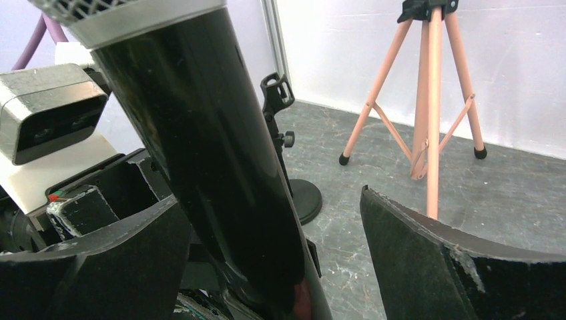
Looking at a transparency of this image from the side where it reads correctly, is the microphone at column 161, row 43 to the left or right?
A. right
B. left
B
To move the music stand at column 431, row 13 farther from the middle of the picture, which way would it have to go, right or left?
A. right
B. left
A
